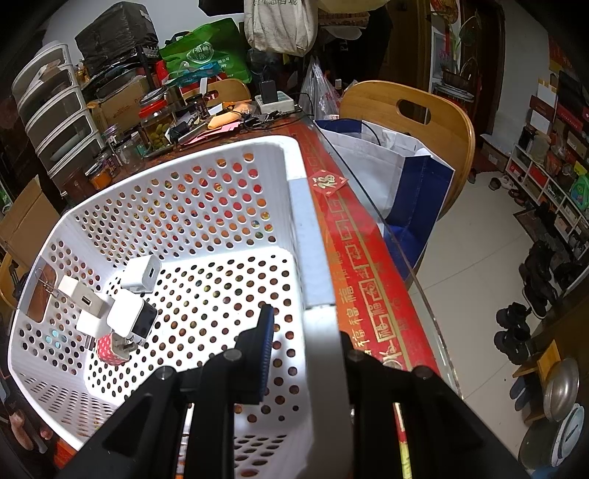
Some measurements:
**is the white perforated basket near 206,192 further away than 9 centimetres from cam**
yes

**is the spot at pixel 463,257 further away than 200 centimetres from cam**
no

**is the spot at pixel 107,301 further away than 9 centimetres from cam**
yes

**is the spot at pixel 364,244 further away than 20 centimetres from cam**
yes

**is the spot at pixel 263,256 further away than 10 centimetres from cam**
yes

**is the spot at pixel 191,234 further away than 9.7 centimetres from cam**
yes

